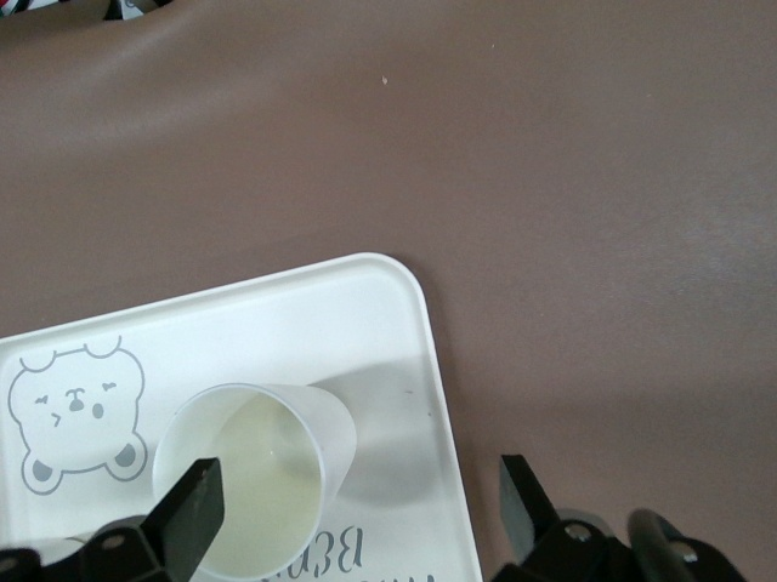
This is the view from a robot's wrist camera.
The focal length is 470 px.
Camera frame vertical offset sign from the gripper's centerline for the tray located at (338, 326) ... up
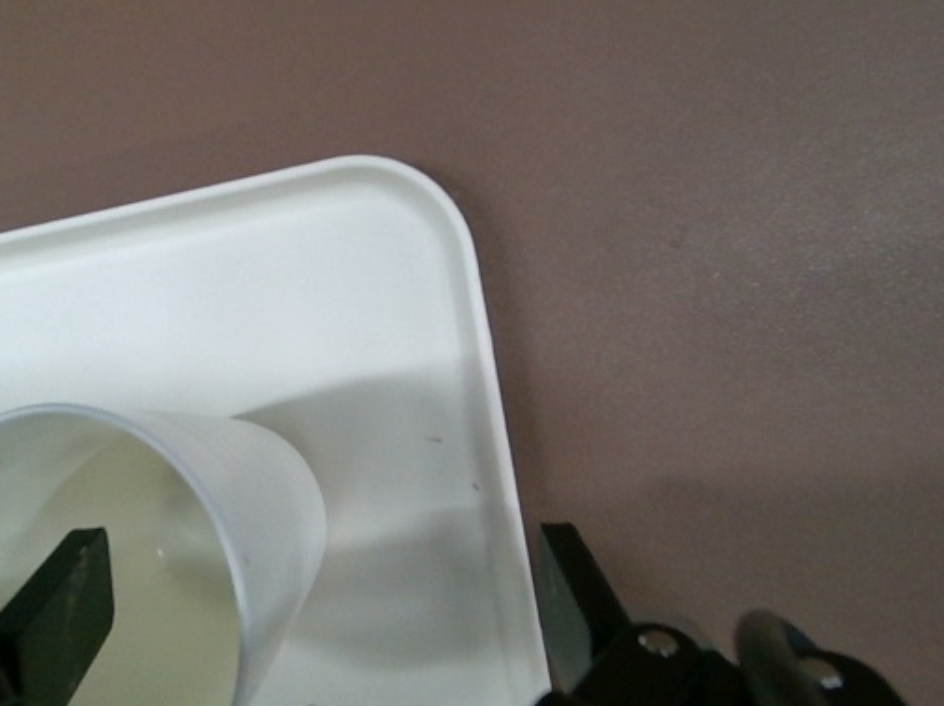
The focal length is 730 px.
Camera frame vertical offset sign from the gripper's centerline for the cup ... up
